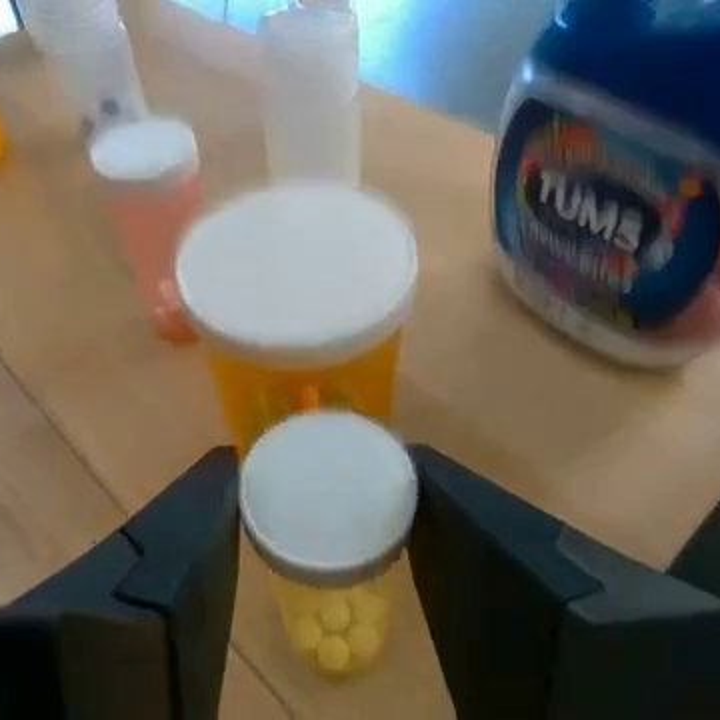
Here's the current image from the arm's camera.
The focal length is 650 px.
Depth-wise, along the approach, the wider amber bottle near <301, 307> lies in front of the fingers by 0.4 inches.
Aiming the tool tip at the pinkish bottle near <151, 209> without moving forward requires 1.6 inches left and 1.4 inches up.
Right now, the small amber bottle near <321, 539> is 0.8 inches from the gripper tips.
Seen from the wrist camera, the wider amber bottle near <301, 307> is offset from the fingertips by 0.2 inches left.
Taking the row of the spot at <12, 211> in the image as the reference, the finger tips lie below it.
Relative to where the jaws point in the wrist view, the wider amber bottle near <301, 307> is 1.0 inches up.
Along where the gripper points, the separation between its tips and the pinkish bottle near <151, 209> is 2.6 inches.
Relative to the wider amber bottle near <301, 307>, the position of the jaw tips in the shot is lower.
